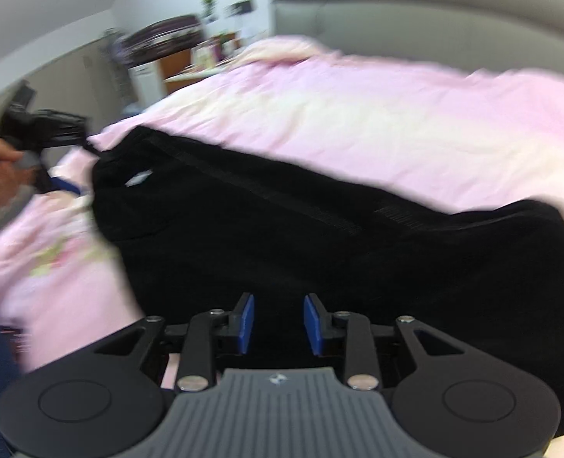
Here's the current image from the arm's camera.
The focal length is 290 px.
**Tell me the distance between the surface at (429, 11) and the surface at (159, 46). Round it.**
1.71 m.

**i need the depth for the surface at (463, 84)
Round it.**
0.56 m.

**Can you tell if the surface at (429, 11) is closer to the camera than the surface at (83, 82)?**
Yes.

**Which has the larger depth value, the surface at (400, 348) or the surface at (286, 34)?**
The surface at (286, 34).

